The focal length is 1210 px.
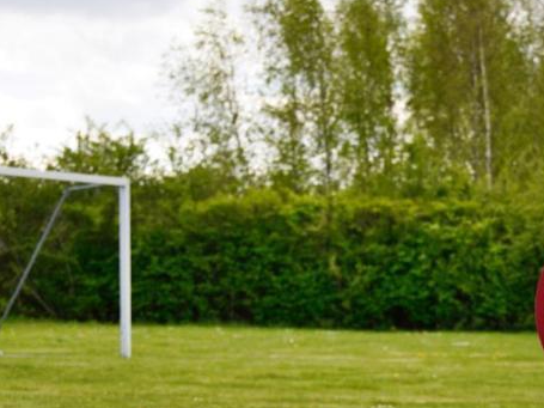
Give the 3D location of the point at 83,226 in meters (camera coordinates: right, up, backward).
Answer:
(-4.58, -0.58, -30.05)

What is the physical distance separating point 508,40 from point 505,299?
17.3 meters

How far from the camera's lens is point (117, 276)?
30.3 m

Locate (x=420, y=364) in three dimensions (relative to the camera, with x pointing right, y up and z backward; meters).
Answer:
(2.05, -2.21, -16.54)

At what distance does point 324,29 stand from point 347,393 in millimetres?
29227

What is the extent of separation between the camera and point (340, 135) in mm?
40333

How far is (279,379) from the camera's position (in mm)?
14178

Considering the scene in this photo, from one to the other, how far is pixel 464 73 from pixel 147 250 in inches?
620

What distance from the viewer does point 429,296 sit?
2645 cm

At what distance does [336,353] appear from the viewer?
747 inches

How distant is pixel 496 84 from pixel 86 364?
27171mm

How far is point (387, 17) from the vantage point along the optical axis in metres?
42.3

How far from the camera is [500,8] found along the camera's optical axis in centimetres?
4041

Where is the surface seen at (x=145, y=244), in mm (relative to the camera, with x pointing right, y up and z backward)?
(-3030, -997, -29503)

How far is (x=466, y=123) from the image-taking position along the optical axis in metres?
42.1

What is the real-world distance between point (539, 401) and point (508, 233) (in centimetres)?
1428

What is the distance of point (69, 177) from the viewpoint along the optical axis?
729 inches
